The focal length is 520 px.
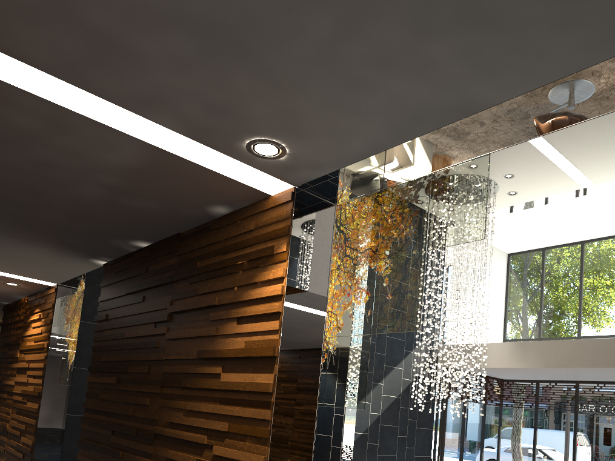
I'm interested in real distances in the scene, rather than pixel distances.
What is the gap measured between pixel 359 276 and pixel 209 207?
136 centimetres

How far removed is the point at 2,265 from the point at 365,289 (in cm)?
387

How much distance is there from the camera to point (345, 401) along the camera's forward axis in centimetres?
383

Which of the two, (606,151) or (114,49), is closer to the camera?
(114,49)

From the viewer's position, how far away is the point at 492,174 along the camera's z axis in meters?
9.45

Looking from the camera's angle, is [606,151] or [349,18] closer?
[349,18]

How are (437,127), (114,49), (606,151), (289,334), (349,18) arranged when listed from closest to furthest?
(349,18), (114,49), (437,127), (289,334), (606,151)

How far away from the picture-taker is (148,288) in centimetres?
407

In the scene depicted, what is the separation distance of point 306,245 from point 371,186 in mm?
462

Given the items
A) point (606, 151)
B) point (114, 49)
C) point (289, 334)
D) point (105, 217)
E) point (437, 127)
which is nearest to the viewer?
point (114, 49)

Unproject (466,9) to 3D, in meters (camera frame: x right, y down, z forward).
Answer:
(0.46, -0.62, 1.70)

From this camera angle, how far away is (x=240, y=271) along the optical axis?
312 cm

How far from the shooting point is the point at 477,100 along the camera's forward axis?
208cm

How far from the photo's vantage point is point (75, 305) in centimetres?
618

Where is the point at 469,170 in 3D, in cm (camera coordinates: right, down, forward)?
(107, -38, 365)

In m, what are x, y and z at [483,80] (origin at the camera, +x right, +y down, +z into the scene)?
(0.61, -0.50, 1.98)

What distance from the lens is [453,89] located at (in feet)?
6.70

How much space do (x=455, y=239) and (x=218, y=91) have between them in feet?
6.50

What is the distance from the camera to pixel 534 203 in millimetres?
10358

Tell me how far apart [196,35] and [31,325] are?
5.89m

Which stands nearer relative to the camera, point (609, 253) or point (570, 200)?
point (570, 200)

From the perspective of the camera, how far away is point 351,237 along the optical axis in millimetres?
4340

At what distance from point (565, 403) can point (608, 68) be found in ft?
35.9
